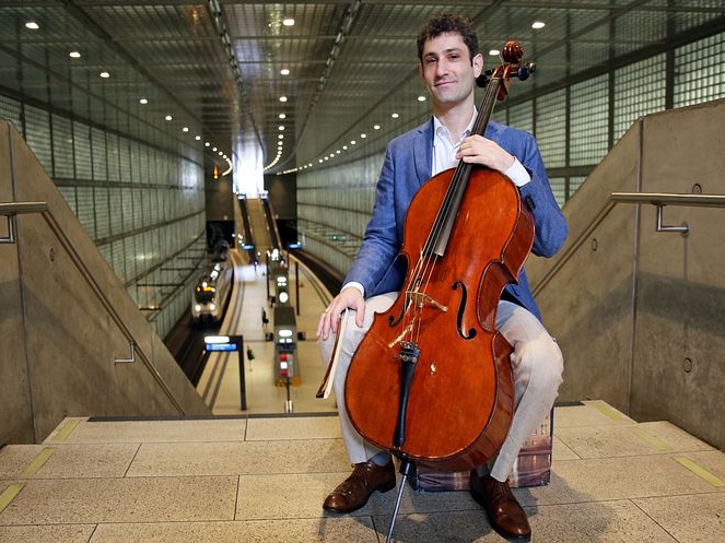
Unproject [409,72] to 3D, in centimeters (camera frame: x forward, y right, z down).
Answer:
(1264, 83, -353)

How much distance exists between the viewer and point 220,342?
50.2ft

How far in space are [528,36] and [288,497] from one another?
831 centimetres

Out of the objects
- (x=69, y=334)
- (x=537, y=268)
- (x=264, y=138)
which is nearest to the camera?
(x=69, y=334)

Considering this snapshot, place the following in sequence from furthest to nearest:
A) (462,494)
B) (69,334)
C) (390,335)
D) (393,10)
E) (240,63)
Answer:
(240,63) → (393,10) → (69,334) → (462,494) → (390,335)

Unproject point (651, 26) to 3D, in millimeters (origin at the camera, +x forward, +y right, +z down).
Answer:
(8081, 3290, -2791)

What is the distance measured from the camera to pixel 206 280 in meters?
24.1

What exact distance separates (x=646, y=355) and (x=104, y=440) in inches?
106

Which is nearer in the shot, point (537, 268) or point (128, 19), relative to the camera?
point (537, 268)

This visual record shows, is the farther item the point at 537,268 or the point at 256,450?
the point at 537,268

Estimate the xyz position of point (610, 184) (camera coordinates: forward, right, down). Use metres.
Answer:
(3.96, 1.38, -0.49)

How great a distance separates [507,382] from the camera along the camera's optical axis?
1.95 m

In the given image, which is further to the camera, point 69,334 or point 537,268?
point 537,268

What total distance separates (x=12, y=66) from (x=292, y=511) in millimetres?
8834

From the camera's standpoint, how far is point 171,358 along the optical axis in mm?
7573

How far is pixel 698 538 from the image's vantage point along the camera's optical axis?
221 cm

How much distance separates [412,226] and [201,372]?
17514mm

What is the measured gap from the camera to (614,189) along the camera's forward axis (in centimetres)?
392

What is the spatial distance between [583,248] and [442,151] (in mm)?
2085

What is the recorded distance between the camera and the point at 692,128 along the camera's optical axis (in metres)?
3.22

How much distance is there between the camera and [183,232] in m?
23.8

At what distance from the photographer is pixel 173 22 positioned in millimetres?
8843

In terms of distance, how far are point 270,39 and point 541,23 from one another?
378 centimetres
